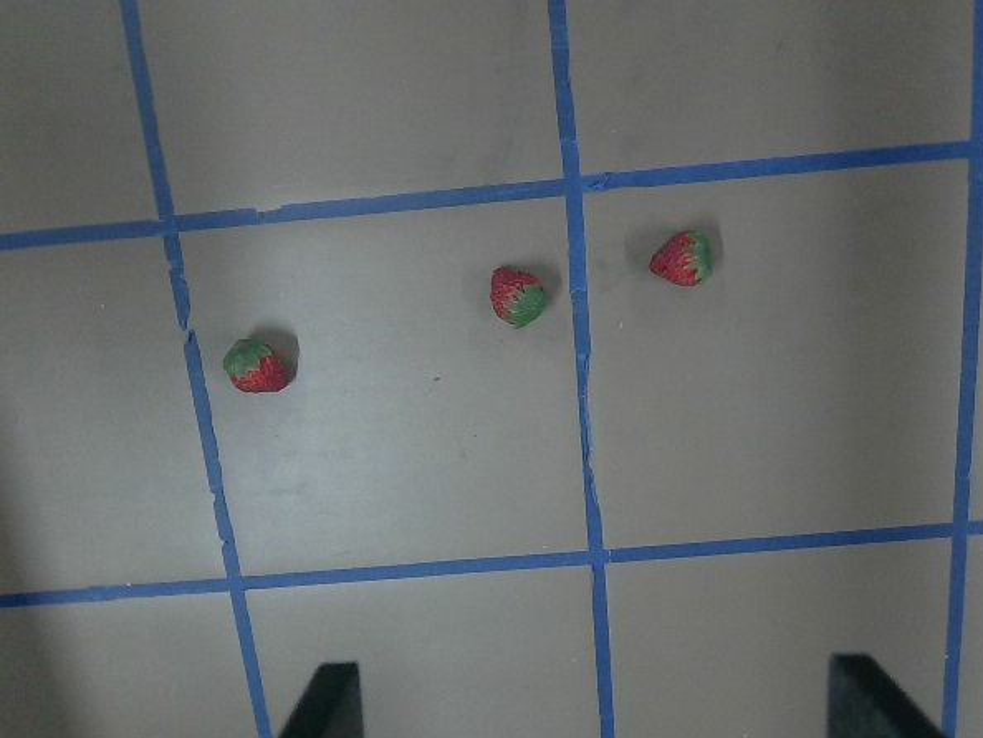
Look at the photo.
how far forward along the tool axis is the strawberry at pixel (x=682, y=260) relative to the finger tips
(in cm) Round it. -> Approx. 29 cm
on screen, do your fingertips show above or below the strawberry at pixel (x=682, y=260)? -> Below
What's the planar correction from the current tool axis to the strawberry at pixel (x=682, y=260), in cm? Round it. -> 7 cm right, 11 cm up
